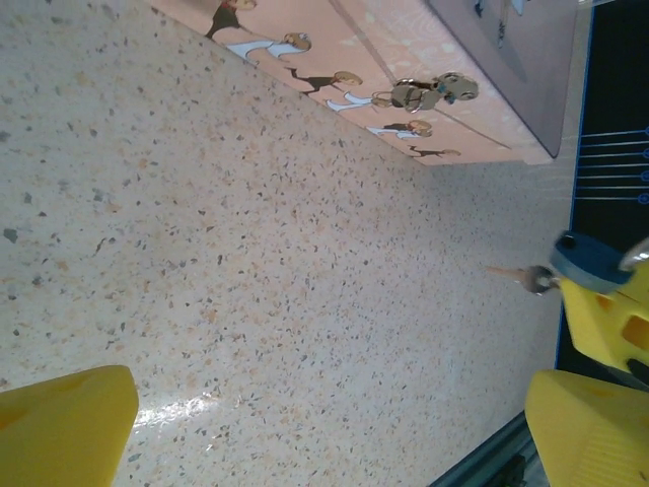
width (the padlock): 0.018 metres
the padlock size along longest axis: 0.029 metres
